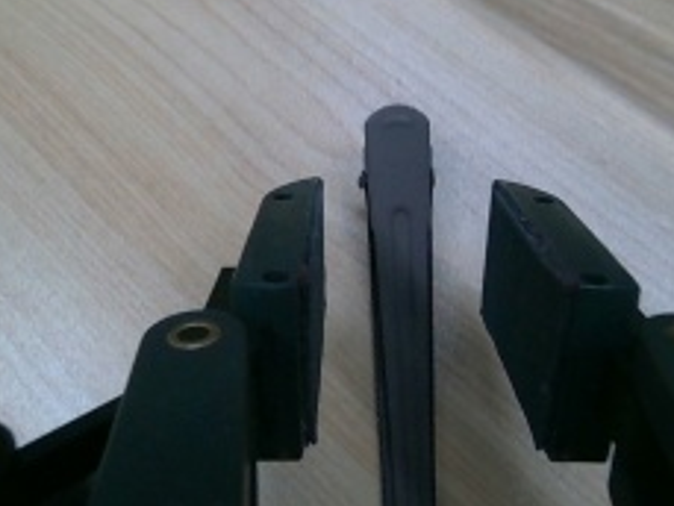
**Question:** What's the range from the camera to the point at (307, 248)? Use cm. Round it. Return JSON.
**Answer:** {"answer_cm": 8}

**Question:** Work out how far the point at (416, 27) is from the camera's viewpoint. Use cm. Round it. Return JSON.
**Answer:** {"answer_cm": 14}

**Question:** What's the depth to the point at (57, 463)? Use cm. Round it. Return JSON.
**Answer:** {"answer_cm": 6}

**Question:** what depth is the point at (604, 469) at
Use cm. Round it. Return JSON.
**Answer:** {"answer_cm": 10}

